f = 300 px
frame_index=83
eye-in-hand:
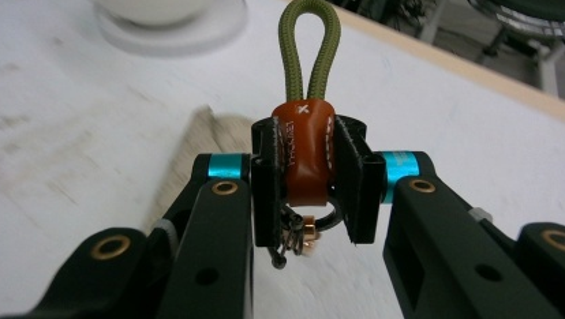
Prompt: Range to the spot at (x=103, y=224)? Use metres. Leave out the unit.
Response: 0.186

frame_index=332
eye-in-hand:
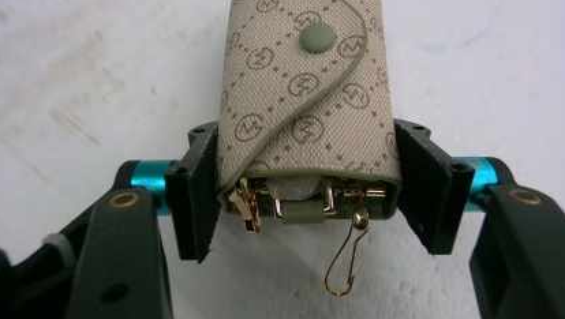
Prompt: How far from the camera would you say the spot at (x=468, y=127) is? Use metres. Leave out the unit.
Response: 0.133

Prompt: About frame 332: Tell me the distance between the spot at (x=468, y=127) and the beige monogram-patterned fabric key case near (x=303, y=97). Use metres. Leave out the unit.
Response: 0.092

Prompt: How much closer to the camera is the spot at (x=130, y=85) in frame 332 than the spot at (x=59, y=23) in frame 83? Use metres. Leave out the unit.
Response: 0.187

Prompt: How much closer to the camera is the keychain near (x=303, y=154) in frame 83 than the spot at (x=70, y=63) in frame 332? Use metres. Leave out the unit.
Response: 0.034

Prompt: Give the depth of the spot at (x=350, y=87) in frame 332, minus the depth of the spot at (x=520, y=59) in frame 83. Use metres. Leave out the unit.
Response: -1.573

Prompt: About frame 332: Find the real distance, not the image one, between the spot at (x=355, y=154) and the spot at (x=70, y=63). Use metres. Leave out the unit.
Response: 0.142

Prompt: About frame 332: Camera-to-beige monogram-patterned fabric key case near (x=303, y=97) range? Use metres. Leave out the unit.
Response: 0.085

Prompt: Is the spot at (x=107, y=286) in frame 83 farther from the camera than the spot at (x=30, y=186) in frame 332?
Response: no

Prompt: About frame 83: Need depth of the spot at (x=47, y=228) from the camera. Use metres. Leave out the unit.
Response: 0.182

